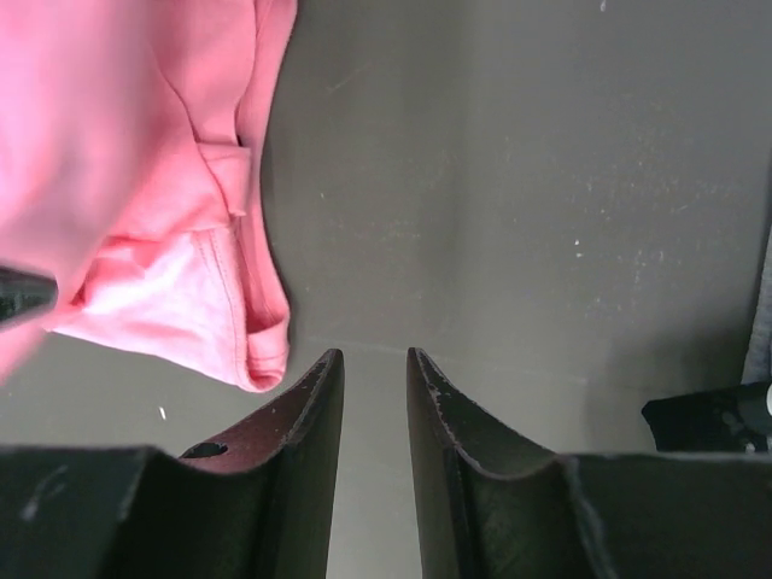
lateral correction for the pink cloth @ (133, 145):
left 0.102 meters
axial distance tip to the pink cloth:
0.093 meters
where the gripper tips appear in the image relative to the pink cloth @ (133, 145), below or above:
below
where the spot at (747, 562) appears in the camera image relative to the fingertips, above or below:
below
